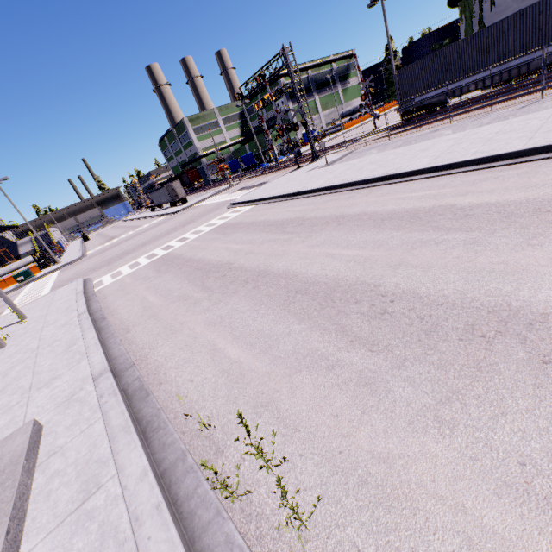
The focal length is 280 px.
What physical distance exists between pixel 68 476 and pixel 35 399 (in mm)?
3145

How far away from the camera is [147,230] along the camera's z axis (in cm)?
3020

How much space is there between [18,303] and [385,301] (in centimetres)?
2528

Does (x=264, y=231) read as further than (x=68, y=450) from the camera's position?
Yes

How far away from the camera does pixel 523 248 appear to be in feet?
15.1

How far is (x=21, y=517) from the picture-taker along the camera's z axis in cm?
326

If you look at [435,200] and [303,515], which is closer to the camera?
[303,515]

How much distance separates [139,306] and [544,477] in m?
9.82

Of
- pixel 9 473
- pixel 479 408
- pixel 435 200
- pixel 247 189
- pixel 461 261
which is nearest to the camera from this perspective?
pixel 479 408

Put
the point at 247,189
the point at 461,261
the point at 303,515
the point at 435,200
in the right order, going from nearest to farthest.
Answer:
the point at 303,515, the point at 461,261, the point at 435,200, the point at 247,189

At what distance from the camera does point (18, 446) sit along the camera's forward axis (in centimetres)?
420

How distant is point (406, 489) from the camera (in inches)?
95.3

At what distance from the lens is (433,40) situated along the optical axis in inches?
2689

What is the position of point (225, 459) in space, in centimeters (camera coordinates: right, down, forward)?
(-60, 220, 331)

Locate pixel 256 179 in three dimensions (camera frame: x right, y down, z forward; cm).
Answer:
(-246, -1217, 3494)

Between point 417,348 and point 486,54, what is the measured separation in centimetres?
2400

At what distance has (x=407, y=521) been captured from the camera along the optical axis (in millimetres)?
2242

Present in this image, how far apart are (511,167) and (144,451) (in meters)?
10.8

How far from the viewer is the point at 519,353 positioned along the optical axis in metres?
3.10

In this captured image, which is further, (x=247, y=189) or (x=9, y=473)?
(x=247, y=189)

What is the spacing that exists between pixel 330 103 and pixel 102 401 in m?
74.6

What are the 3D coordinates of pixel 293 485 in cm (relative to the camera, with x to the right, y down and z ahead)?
(18, 211, 279)

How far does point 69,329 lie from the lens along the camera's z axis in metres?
9.12
